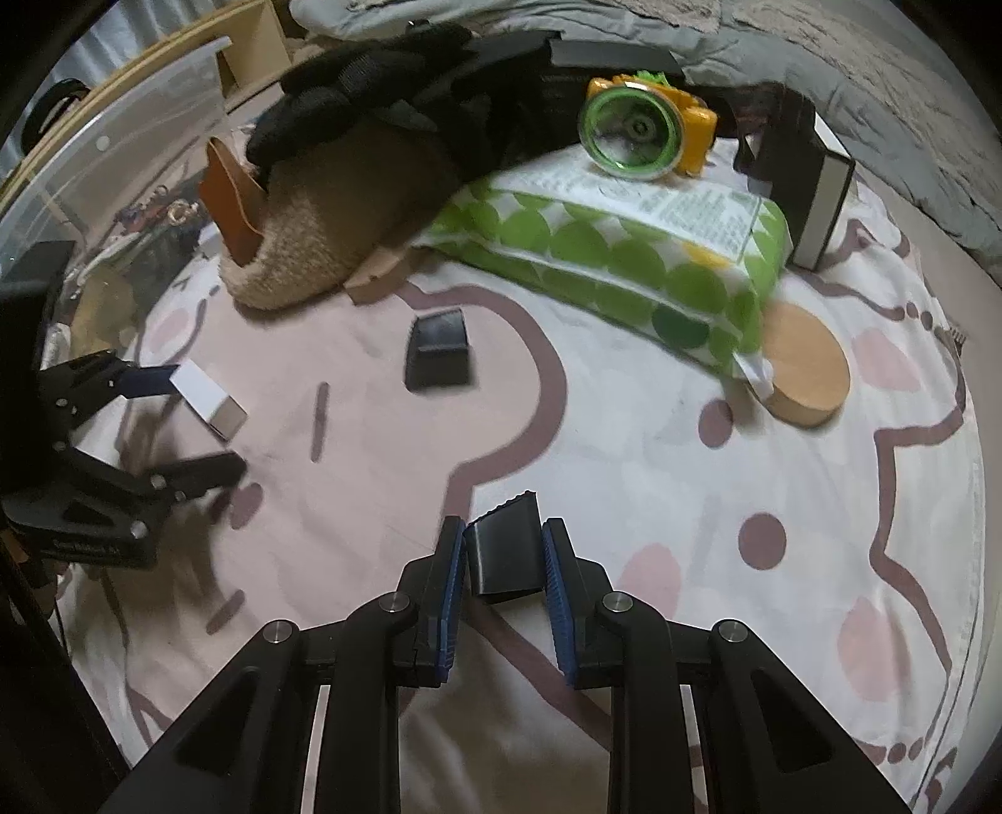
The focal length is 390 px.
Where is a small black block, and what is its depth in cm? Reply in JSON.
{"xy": [436, 345], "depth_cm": 15.4}
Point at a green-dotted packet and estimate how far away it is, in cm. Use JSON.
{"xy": [676, 258], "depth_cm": 12.8}
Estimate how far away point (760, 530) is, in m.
0.13
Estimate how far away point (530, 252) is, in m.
0.17
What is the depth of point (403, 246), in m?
0.19
